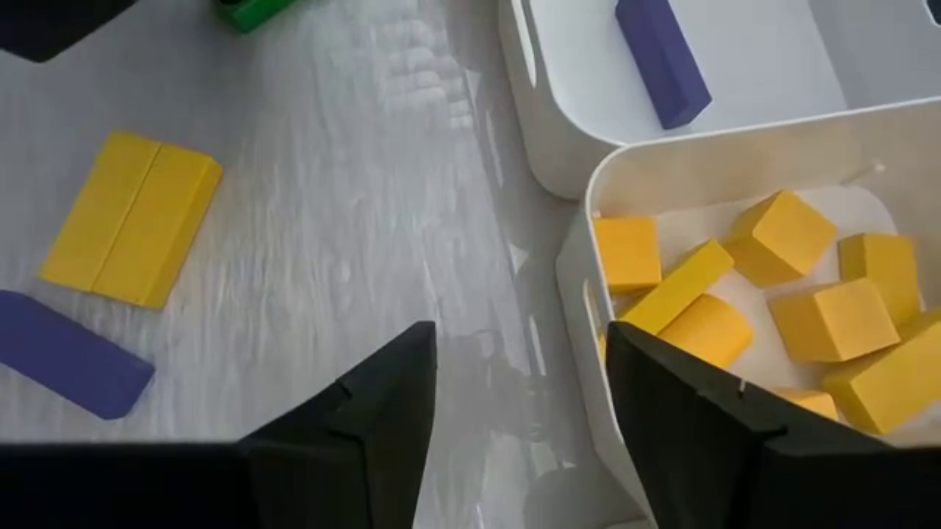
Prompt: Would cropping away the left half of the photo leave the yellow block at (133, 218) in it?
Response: no

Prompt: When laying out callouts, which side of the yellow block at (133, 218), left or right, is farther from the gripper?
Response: left

